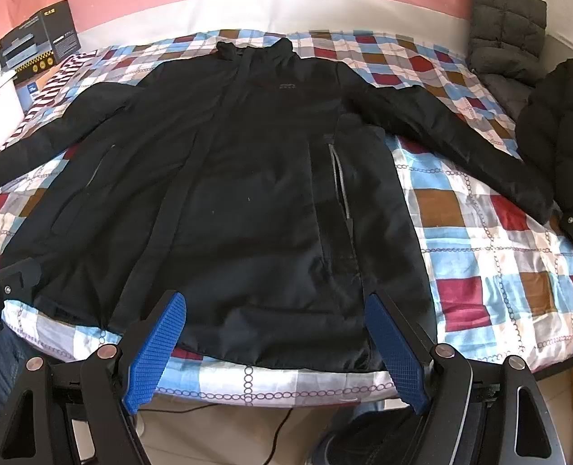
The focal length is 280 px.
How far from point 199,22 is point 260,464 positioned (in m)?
1.29

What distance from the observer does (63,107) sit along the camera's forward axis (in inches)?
20.77

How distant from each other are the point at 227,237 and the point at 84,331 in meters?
0.19

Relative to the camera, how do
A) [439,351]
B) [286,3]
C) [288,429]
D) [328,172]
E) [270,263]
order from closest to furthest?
[439,351], [270,263], [328,172], [288,429], [286,3]

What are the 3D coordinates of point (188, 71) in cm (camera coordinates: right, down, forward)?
(-21.4, -35.5, 51.8)

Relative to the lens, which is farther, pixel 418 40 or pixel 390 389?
pixel 418 40

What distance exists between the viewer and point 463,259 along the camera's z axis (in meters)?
0.30

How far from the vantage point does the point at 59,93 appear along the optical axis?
58.5cm

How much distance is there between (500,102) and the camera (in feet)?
2.00

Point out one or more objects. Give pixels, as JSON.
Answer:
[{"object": "cable", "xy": [273, 448]}, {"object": "grey quilted cushion", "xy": [505, 28]}]

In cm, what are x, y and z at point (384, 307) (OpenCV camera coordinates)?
(3.7, 2.8, 9.9)

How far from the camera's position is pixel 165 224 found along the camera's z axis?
10.72 inches

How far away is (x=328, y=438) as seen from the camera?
421mm

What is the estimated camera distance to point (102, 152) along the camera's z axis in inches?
14.31

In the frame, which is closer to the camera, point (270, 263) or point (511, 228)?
point (270, 263)

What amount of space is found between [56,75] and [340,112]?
3.242ft

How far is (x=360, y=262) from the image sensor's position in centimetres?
26.4

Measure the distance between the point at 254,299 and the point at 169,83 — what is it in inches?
19.60
